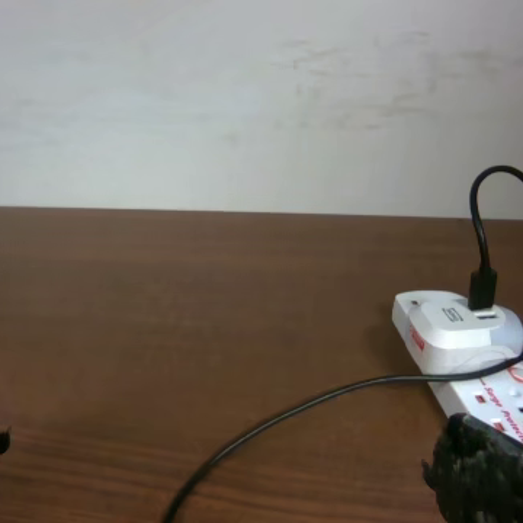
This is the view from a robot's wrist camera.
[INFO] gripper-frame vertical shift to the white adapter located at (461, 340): 106 millimeters down.
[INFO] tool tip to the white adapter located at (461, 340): 268 millimeters.
